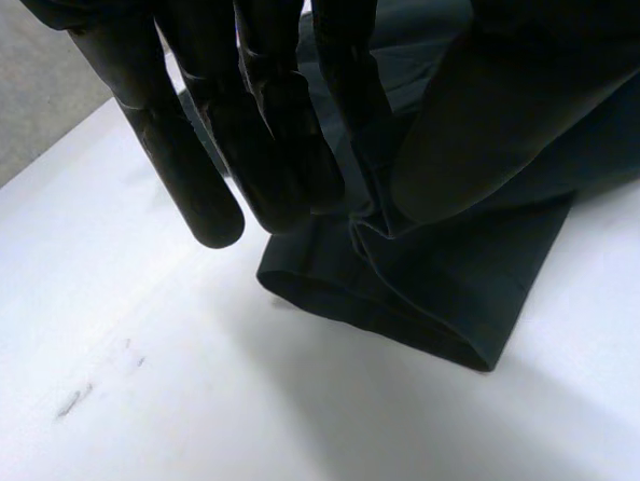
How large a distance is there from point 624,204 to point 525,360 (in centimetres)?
9.6

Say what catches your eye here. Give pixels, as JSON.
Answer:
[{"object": "shorts", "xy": [446, 288]}]

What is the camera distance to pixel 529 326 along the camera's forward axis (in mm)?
181

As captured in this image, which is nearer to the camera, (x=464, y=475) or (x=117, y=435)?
(x=464, y=475)

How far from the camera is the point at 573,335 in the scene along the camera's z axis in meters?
0.172

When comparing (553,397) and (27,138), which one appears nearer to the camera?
(553,397)

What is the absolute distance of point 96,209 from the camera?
434 millimetres

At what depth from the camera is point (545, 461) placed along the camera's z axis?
15.0cm

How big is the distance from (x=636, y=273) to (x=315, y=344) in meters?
0.149

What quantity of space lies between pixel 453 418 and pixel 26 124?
2.498ft

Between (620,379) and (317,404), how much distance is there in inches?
4.85

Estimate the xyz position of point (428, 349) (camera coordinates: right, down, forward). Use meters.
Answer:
(0.049, 0.049, 0.190)

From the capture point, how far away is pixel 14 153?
0.672 meters

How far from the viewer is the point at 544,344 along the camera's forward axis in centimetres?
17.4

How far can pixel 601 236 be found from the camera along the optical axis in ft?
0.633

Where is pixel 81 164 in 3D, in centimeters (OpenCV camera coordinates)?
(-31.4, -10.0, 55.9)

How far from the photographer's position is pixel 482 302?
0.603ft

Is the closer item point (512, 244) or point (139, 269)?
point (512, 244)
